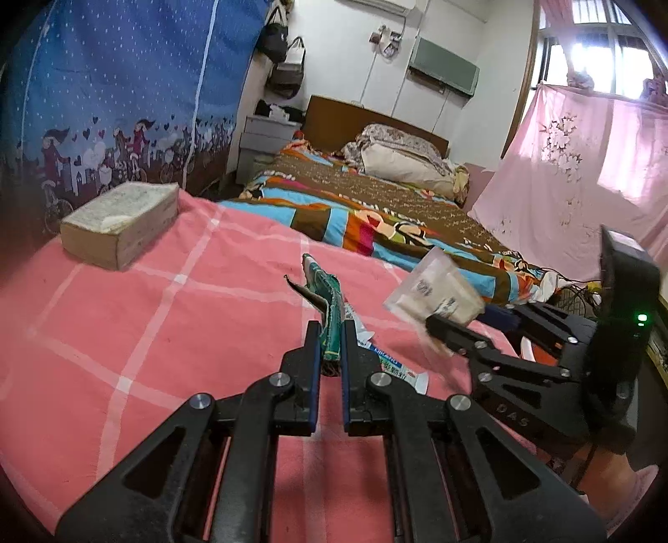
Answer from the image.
Q1. Depth of the flattened green wrapper at column 329, row 309 from the viewer, in m? Round it.
A1. Around 0.13 m.

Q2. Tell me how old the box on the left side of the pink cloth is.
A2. I can't tell its age from the photo.

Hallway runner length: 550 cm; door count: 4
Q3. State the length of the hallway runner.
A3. 550 cm

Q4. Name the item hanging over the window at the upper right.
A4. It is a light pink curtain.

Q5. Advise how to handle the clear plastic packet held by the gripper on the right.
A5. Hold it gently by an edge so the thin plastic doesn't tear or spill what's inside.

